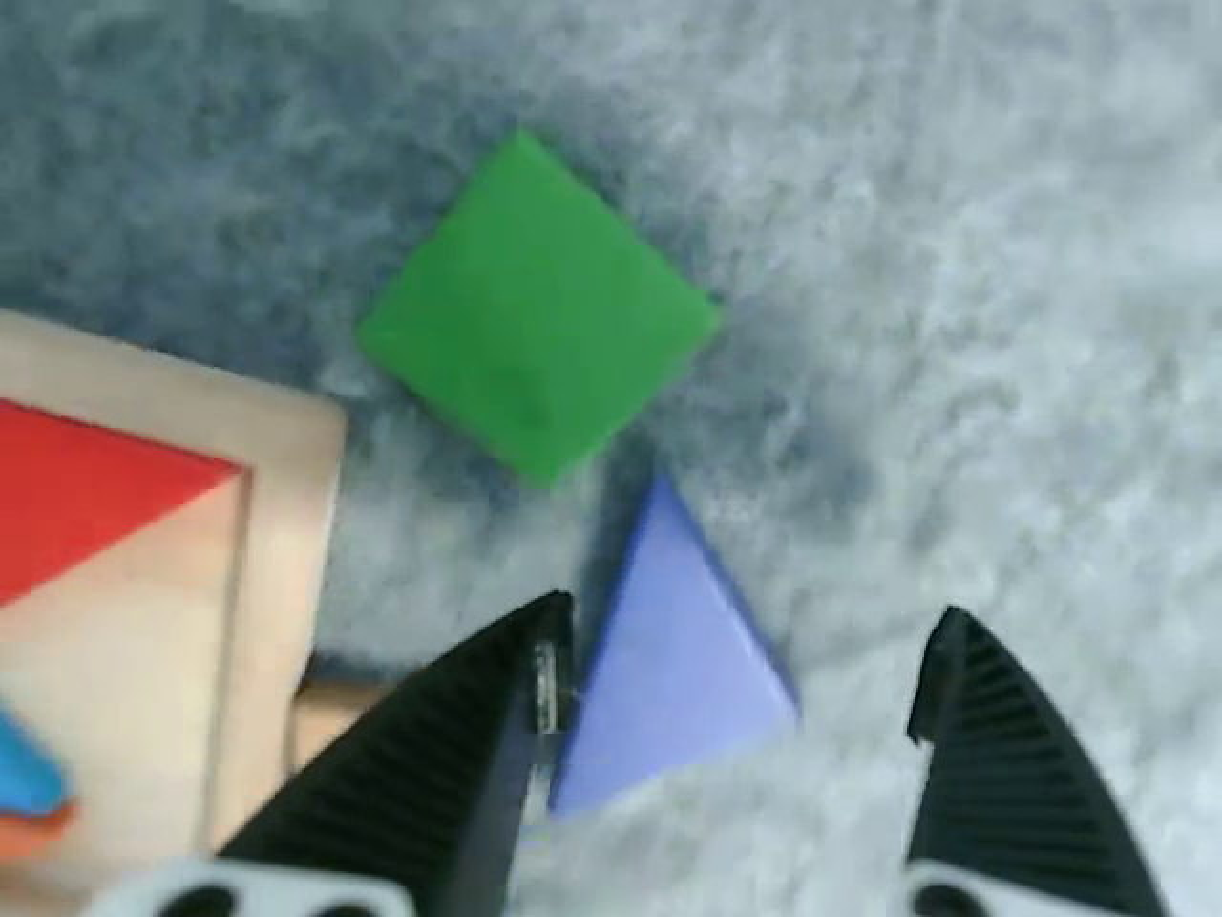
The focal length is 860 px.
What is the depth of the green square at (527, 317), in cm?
11.1
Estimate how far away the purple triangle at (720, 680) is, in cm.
14.2
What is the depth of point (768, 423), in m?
0.127
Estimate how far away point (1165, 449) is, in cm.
12.6
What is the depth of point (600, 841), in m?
0.157
